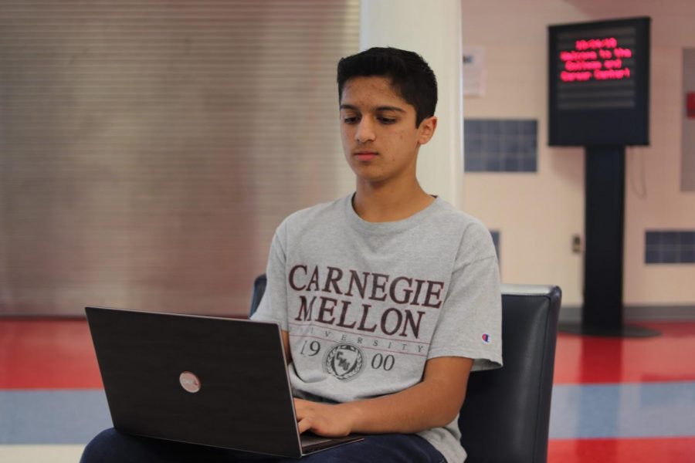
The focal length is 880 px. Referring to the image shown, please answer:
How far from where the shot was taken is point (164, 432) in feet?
4.36

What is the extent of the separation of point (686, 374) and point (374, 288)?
11.4 feet

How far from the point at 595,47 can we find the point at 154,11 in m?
3.04

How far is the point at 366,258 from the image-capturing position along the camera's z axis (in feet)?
5.09

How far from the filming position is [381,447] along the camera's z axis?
53.1 inches

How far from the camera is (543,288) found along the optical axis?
165 cm

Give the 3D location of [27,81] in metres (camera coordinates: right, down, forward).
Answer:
(-2.28, -1.07, 6.23)

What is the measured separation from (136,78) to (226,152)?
0.82 m

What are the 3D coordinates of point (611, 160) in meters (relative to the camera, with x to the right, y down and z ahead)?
(1.72, -0.46, 5.72)

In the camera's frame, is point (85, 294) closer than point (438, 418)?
No

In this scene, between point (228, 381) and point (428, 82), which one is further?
point (428, 82)

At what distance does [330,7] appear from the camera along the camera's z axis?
6.25 m

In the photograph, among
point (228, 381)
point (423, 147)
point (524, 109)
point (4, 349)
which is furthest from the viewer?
point (524, 109)

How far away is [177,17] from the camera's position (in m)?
6.20

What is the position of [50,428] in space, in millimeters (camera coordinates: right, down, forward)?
(-1142, 759, 3369)

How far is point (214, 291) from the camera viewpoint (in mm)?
6309

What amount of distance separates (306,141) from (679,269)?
281cm

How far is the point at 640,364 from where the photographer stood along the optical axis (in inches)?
186

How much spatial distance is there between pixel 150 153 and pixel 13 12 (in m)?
1.36

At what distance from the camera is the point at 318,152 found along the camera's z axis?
633 centimetres

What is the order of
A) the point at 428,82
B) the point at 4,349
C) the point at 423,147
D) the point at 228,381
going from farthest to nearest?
1. the point at 4,349
2. the point at 423,147
3. the point at 428,82
4. the point at 228,381

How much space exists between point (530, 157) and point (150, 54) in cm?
278

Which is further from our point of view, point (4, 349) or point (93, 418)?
point (4, 349)
